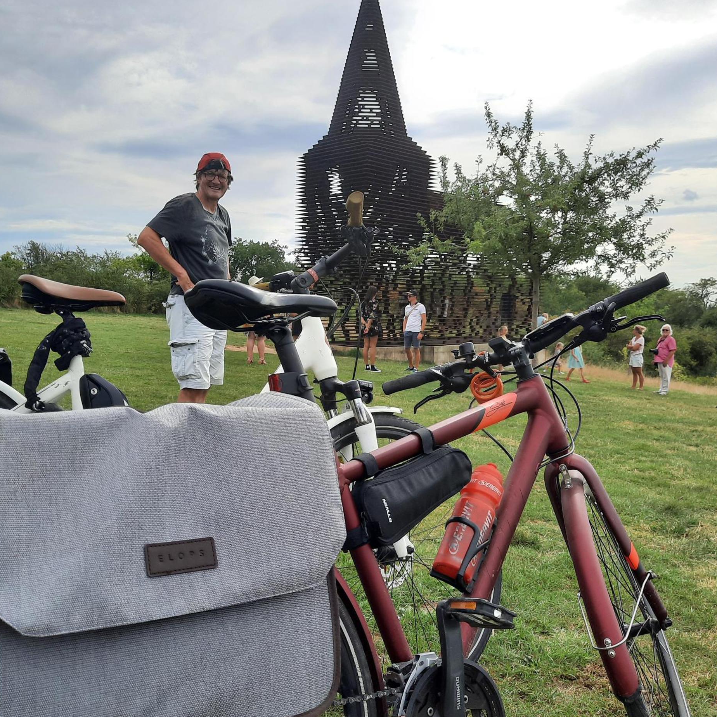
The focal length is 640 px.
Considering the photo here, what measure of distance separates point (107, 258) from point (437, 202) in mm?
28743

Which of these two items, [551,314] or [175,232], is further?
[551,314]

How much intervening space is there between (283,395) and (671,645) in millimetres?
2422

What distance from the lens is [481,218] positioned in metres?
21.9

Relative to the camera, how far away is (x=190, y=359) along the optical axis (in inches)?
159

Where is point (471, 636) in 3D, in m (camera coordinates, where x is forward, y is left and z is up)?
(1.75, -0.31, -0.76)

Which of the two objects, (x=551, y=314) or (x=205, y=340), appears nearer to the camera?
(x=205, y=340)

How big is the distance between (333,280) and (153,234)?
16626 mm

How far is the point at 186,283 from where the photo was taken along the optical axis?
156 inches

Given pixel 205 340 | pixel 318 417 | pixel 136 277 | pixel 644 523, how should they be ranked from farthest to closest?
1. pixel 136 277
2. pixel 644 523
3. pixel 205 340
4. pixel 318 417

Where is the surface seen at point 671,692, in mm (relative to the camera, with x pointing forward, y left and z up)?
(2082, -1019, -1090)

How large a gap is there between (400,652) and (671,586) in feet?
8.43

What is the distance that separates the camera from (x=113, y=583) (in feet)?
3.77

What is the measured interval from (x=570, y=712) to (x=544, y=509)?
2.59 metres

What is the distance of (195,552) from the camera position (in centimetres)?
124

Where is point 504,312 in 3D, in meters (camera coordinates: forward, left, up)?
(25.65, -5.83, 1.81)

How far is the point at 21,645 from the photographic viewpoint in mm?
1110

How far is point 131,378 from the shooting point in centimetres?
1043

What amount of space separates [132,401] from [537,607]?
6.43 meters

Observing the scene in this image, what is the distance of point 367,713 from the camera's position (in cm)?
159

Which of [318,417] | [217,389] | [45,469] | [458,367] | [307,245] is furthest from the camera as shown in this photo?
[307,245]

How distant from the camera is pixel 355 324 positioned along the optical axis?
21756mm

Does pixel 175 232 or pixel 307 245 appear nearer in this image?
pixel 175 232
